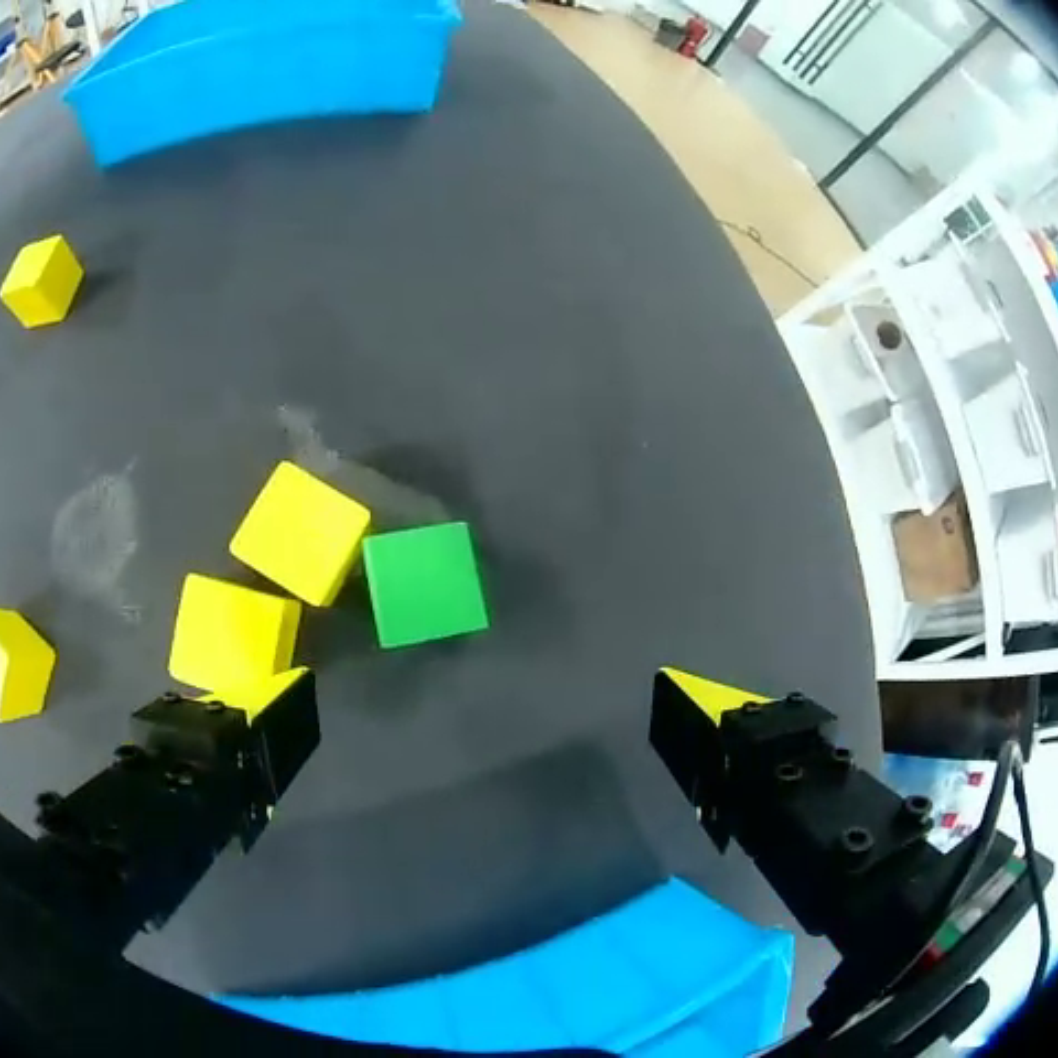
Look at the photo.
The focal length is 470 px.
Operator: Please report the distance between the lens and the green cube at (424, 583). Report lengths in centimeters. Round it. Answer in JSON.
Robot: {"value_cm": 12}
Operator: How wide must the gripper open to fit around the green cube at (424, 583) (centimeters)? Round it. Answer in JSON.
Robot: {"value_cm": 3}
